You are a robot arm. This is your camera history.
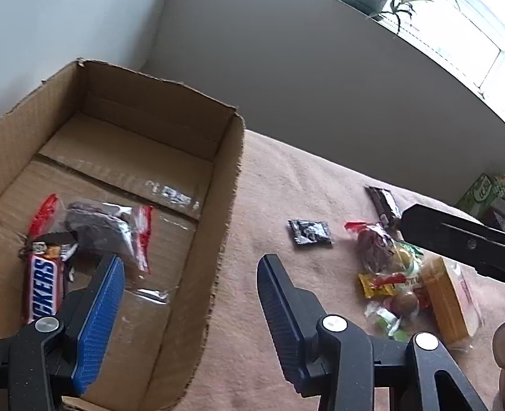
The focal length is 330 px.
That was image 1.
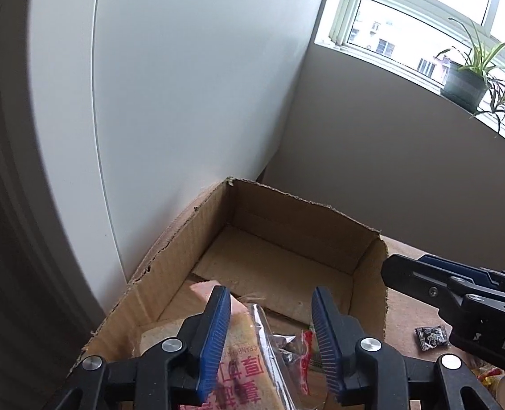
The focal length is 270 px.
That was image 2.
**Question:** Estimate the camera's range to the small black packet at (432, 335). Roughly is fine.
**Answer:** I'd estimate 218mm.

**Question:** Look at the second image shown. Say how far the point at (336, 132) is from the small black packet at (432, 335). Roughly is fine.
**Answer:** They're about 571mm apart.

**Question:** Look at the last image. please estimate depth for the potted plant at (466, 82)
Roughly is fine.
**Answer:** About 534mm from the camera.

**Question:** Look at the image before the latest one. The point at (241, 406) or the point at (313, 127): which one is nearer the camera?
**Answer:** It looks like the point at (241, 406) is nearer.

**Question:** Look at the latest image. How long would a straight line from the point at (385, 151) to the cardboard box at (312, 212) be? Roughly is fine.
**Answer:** roughly 518mm

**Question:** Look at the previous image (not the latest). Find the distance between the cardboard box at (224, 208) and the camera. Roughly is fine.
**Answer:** 214mm from the camera.

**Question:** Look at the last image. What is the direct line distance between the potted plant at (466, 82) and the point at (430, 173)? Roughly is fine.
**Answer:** Looks like 297mm.

